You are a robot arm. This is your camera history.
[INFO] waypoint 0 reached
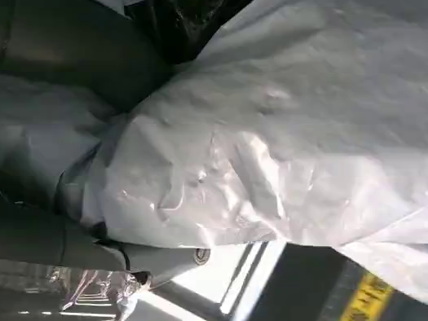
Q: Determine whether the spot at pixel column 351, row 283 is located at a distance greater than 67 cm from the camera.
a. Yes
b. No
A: b. No
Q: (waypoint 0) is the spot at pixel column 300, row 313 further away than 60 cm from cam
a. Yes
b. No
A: b. No
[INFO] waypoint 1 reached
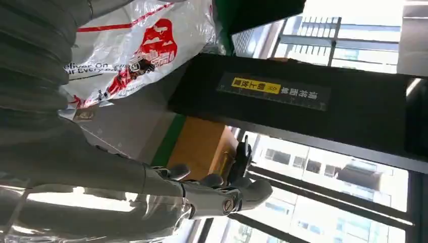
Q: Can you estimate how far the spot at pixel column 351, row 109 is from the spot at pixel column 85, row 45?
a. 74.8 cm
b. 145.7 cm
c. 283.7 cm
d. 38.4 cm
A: d. 38.4 cm
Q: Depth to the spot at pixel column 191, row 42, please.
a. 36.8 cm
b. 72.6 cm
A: a. 36.8 cm
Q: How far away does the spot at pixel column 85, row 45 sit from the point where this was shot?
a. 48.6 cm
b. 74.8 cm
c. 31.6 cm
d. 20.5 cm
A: d. 20.5 cm
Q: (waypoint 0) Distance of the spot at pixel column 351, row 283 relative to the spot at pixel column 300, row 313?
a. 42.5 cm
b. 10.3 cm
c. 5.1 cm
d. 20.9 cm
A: c. 5.1 cm
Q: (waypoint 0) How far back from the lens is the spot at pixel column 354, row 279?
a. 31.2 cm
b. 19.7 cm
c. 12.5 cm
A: a. 31.2 cm
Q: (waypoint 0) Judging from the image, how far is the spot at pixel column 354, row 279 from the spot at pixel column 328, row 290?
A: 2.3 cm
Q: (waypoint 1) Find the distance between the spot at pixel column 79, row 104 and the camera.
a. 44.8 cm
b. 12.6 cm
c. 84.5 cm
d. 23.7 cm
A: d. 23.7 cm
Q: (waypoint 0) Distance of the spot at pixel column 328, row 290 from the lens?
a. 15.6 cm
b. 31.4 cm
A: b. 31.4 cm
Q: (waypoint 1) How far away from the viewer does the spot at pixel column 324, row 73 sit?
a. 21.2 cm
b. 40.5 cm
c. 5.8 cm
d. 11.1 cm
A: b. 40.5 cm
